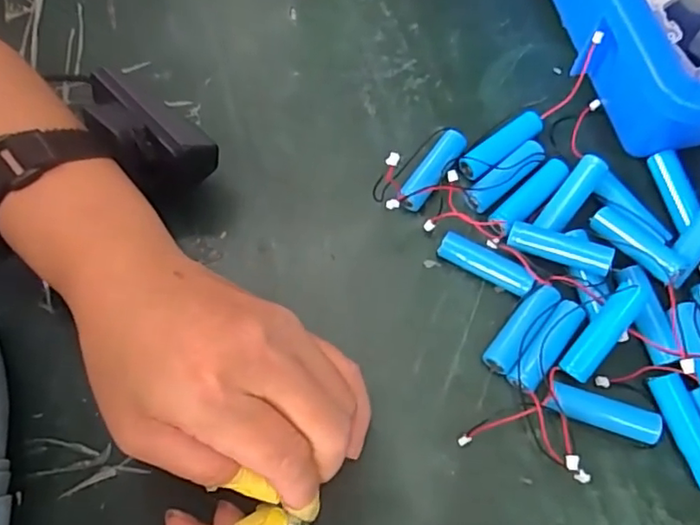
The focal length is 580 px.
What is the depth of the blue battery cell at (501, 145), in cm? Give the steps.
Edges: (462, 173), (539, 115)
Actual size: about 5.2 cm
Size in the image = sqrt((539 - 462)^2 + (173 - 115)^2) = 96 px
Depth = focal length * actual size / size in the image = 580 * 5.2 / 96 = 31.4 cm
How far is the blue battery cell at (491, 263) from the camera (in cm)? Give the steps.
Edges: (440, 241), (532, 287)
Actual size: about 5.2 cm
Size in the image = sqrt((532 - 440)^2 + (287 - 241)^2) = 103 px
Depth = focal length * actual size / size in the image = 580 * 5.2 / 103 = 29.3 cm
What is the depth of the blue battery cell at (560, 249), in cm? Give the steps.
Edges: (508, 232), (612, 263)
Actual size: about 5.3 cm
Size in the image = sqrt((612 - 508)^2 + (263 - 232)^2) = 109 px
Depth = focal length * actual size / size in the image = 580 * 5.3 / 109 = 28.2 cm
